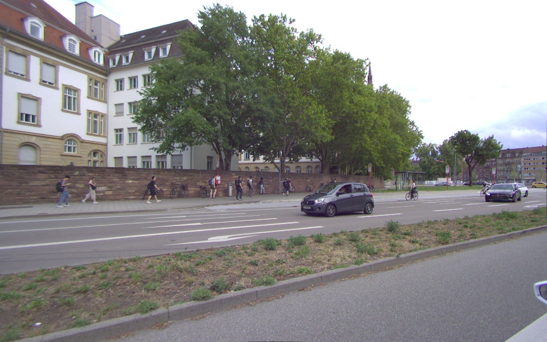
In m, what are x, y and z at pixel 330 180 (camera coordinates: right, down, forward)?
(7.23, 0.96, 37.36)

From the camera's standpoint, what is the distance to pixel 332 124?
103 feet

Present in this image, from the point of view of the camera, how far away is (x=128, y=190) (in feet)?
65.7

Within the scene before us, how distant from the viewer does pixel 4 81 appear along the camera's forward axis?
2685cm

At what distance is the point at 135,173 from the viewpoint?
20.4 m

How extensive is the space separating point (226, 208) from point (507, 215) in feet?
40.2

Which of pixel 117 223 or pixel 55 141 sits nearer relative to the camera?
pixel 117 223

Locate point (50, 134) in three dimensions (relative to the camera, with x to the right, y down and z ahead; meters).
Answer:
(-24.29, -4.00, 30.32)

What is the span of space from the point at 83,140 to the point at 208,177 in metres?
21.5

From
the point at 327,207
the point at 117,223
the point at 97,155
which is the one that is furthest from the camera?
the point at 97,155

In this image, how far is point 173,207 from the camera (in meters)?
16.0

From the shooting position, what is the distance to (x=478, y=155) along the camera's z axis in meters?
54.6

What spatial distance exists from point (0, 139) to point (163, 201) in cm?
2085

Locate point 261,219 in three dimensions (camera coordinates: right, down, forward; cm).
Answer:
(-52, 166, 1043)

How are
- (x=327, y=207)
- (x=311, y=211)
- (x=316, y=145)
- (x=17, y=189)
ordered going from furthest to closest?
(x=316, y=145), (x=17, y=189), (x=311, y=211), (x=327, y=207)

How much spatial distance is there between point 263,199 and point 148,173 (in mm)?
8842

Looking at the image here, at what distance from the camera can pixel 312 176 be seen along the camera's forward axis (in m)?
34.6

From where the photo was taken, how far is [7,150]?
2693cm

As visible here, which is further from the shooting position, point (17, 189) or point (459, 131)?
point (459, 131)

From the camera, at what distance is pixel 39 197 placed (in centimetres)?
1685

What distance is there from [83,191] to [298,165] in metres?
56.9

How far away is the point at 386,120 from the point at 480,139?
102 ft

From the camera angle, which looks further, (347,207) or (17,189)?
(17,189)
